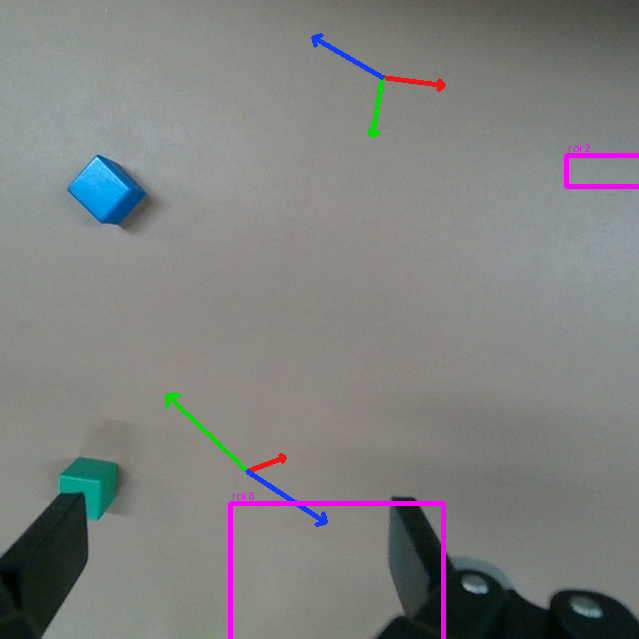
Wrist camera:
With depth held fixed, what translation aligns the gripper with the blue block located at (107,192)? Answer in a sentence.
The sideways and vertical offset from the gripper's axis to the blue block located at (107,192) is 158 mm left and 148 mm up.
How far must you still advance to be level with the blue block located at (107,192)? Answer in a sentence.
The blue block located at (107,192) lies ahead of the gripper tips, along the gripper axis, by 378 mm.
